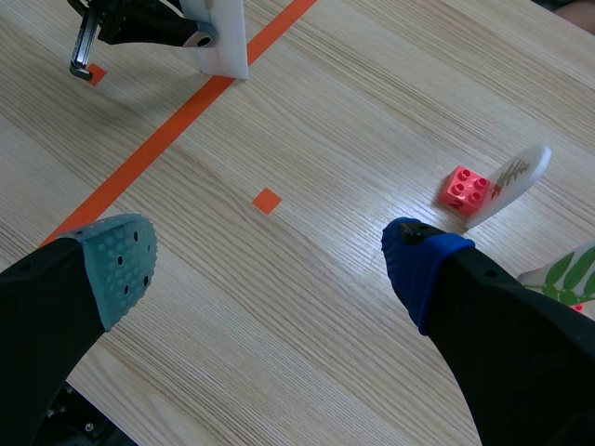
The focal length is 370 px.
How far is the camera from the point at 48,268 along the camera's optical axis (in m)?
0.08

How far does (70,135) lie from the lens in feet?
1.10

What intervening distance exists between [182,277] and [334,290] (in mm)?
129

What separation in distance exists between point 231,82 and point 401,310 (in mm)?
276

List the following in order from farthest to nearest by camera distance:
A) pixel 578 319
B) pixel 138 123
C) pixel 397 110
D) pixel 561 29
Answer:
pixel 561 29 > pixel 397 110 > pixel 138 123 > pixel 578 319

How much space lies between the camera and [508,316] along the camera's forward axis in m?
0.07

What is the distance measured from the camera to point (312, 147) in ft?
1.17

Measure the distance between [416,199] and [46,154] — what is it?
34.5 cm

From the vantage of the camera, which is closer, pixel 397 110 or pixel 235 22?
pixel 235 22

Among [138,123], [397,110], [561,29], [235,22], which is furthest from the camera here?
[561,29]

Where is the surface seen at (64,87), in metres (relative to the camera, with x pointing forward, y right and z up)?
(0.349, -0.232, 0.130)

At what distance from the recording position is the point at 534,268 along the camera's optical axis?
0.34 metres

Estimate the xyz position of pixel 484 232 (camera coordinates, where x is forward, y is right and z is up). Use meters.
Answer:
(0.340, 0.171, -0.011)

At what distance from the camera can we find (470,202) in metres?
0.33

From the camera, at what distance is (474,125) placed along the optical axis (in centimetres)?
38.2

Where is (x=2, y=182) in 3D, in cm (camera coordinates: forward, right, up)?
(31.5, -26.4, 3.4)

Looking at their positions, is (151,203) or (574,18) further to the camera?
(574,18)

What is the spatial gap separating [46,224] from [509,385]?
35.3 cm

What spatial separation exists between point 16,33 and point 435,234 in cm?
46.0

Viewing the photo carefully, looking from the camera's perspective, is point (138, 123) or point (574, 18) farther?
point (574, 18)

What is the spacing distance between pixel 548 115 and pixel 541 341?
42.5 cm

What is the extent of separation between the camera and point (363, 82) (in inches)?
15.16

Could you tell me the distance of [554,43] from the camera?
430 millimetres
